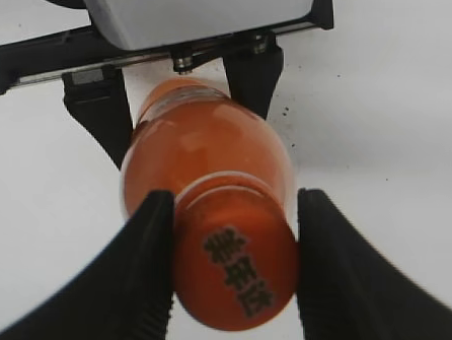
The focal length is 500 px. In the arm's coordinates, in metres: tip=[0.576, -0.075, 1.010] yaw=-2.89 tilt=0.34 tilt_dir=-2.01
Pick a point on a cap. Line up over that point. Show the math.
Cap: pixel (234, 272)
Going straight down, the gripper lands at: (237, 230)
Gap right in the picture ≈ -0.004 m
Gap up in the picture ≈ -0.004 m
Picture right, in the arm's axes = (cos(yaw), sin(yaw)) = (cos(-2.89), sin(-2.89)) = (-0.969, -0.249)
Picture up, in the arm's axes = (-sin(yaw), cos(yaw)) = (0.249, -0.969)
Move = gap right * picture right + gap up * picture up = -0.004 * (-0.969, -0.249) + (-0.004) * (0.249, -0.969) = (0.003, 0.005) m
New position = tip + move = (0.576, -0.075) + (0.003, 0.005) = (0.579, -0.070) m
Length of the move = sqrt(0.003^2 + 0.005^2) = 0.006 m
Already lined up (within 0.02 m)? 0.006 < 0.02, so yes
